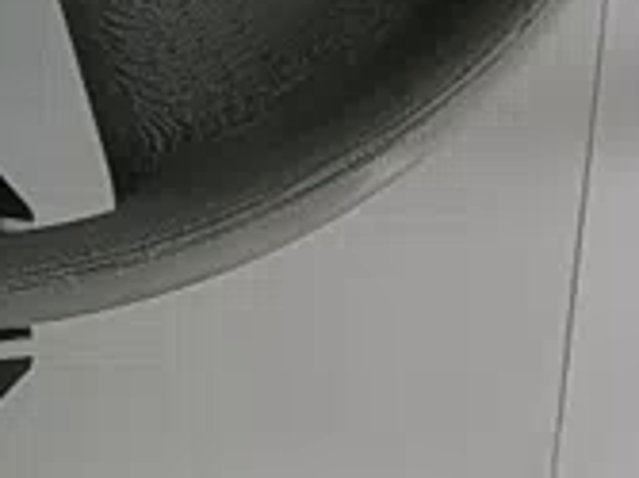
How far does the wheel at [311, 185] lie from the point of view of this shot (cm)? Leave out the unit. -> 12
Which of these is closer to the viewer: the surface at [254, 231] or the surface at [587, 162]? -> surface at [254, 231]
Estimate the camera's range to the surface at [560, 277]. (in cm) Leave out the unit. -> 45
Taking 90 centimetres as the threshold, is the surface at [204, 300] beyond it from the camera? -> no
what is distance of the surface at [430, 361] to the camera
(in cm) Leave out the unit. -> 46
